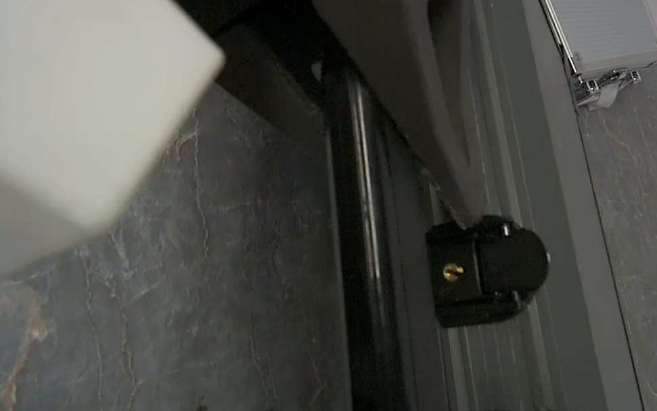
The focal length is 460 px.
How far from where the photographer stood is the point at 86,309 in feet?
0.824

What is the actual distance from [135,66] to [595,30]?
48.0cm

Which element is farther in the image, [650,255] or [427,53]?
[650,255]

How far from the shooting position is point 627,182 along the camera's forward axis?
1.560ft

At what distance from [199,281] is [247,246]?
33mm

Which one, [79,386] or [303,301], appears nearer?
[79,386]

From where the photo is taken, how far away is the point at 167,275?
268mm

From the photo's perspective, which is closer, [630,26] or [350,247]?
[350,247]

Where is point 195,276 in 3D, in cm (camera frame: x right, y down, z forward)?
(-7.1, 3.6, 27.4)

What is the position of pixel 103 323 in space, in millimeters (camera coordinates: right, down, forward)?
(-109, 54, 253)

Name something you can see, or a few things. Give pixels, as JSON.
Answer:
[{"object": "brass rivet", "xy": [452, 273]}]

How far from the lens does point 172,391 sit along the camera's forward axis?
0.844ft

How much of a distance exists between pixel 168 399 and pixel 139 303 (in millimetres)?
49

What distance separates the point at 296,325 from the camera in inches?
11.40

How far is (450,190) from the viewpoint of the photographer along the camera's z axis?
11.5 centimetres

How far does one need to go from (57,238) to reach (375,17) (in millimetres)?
67

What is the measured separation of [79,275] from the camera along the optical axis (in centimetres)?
25.3

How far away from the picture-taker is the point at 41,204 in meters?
0.044
